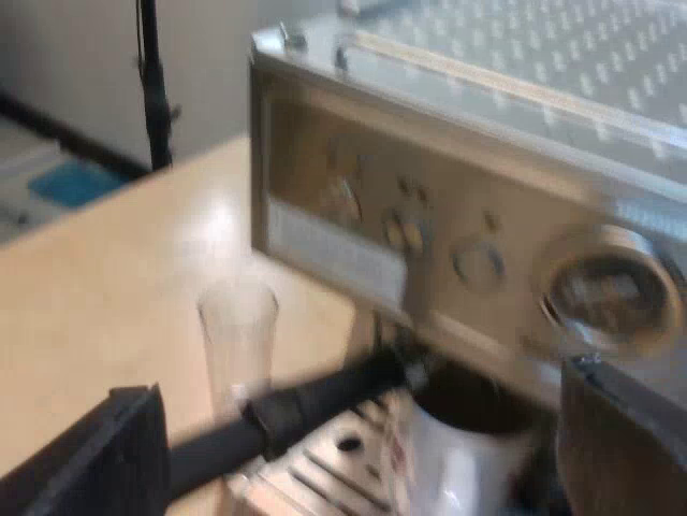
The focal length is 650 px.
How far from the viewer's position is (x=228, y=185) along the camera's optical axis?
754mm

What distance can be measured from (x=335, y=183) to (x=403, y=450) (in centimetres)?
17.0

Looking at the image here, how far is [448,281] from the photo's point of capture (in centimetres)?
24.1

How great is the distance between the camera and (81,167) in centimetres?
191.4

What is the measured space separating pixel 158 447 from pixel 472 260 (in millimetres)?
149

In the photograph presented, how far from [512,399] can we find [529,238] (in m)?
0.17

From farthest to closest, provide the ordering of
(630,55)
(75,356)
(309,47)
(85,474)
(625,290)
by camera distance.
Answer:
1. (75,356)
2. (630,55)
3. (309,47)
4. (625,290)
5. (85,474)

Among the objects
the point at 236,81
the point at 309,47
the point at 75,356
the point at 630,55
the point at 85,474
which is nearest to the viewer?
the point at 85,474

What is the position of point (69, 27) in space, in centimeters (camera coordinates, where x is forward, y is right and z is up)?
(166.4, -71.4, 61.0)

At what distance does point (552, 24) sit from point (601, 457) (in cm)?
26.2

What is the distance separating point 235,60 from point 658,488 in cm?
142.7

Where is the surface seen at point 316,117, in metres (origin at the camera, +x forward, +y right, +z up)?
(0.241, -0.014, 0.056)

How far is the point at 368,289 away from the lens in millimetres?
267

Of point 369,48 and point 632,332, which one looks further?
point 369,48

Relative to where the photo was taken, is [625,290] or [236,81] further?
[236,81]

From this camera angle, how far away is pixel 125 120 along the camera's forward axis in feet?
5.68

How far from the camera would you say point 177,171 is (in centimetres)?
76.6

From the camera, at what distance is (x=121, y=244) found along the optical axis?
25.65 inches

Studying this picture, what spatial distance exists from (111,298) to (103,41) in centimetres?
124.3

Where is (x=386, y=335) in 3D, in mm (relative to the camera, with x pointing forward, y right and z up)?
(304, 16, -31)

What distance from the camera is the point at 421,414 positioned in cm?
32.8

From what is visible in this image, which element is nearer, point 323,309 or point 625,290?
point 625,290

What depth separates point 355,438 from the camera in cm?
42.8
